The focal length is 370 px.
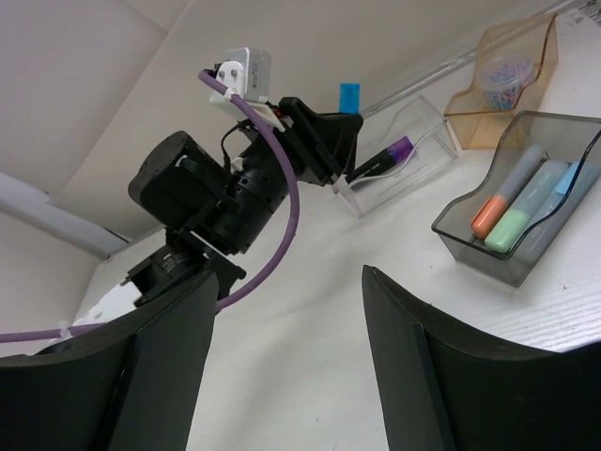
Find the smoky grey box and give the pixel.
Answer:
(488, 246)

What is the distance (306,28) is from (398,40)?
0.150 meters

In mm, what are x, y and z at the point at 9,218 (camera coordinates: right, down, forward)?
(-676, -23, 847)

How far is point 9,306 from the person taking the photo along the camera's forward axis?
2.573 ft

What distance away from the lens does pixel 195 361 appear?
0.386 ft

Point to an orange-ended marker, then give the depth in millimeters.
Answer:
[496, 209], 377 millimeters

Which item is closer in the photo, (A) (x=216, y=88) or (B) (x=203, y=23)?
(A) (x=216, y=88)

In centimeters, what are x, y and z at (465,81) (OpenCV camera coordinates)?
(24.3, -21.9, 54.9)

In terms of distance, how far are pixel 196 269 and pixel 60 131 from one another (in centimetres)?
60.6

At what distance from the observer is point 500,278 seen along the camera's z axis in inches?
14.02

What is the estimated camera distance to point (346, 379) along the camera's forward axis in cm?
39.5

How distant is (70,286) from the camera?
35.56 inches

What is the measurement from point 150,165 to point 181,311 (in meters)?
0.223

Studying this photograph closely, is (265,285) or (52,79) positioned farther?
(52,79)

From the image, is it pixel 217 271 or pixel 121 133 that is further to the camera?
pixel 121 133

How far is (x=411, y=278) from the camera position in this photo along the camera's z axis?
417 mm

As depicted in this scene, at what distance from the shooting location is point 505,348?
6.9cm

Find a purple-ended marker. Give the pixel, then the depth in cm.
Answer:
[383, 160], 51.9 cm

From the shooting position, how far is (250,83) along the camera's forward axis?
0.305 m

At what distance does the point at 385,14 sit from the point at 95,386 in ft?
2.034
